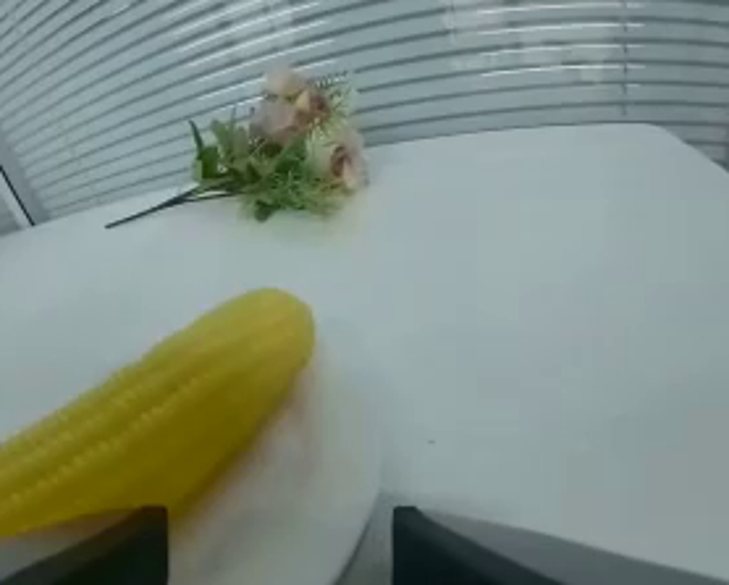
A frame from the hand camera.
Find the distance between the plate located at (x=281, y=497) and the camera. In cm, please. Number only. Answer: 11.5
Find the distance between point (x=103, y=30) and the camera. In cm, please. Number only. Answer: 38.1
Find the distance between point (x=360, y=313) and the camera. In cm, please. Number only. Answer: 19.6
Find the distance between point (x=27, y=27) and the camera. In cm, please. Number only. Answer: 37.0
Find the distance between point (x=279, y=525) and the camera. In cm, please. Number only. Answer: 10.7
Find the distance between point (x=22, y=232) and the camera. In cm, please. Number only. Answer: 52.8
